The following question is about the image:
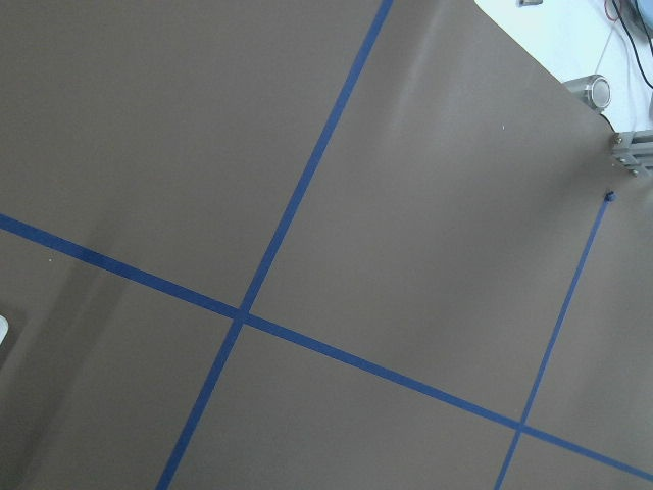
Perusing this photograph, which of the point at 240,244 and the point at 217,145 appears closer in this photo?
the point at 217,145

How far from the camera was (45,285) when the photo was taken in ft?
1.201

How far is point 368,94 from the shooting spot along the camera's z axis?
42.0 cm

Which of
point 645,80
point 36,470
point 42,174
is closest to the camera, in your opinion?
point 42,174

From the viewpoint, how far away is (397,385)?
55.1 centimetres

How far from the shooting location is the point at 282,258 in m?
0.440

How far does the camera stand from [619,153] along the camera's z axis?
0.557 metres

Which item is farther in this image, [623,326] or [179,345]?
[623,326]

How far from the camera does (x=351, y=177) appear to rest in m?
0.440

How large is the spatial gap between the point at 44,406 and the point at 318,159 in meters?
0.299

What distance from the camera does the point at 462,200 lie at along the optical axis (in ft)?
1.641

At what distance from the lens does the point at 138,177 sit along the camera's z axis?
1.206 feet

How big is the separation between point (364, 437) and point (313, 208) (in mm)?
291

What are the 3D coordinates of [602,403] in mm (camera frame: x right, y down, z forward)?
(434, 246, 745)

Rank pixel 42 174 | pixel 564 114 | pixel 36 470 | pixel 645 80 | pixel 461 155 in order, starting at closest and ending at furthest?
pixel 42 174 < pixel 36 470 < pixel 461 155 < pixel 564 114 < pixel 645 80

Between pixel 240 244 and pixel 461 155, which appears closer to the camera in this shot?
pixel 240 244

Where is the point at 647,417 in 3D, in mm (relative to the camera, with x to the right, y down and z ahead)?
(556, 294, 818)

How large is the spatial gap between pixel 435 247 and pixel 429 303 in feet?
0.220

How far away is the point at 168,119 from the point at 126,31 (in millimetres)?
66

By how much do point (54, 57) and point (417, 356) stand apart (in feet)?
1.477

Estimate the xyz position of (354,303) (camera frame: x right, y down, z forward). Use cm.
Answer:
(2.8, 5.8, 49.0)

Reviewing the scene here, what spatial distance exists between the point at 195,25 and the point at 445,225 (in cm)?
30.4

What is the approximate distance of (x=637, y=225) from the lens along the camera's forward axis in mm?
628
